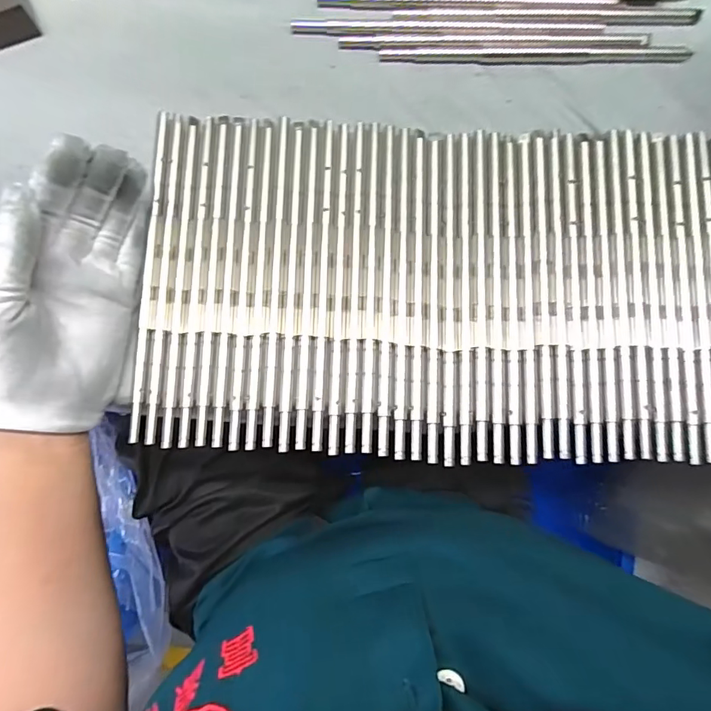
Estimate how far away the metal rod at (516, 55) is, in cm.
31.5
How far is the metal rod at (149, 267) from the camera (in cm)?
28.5
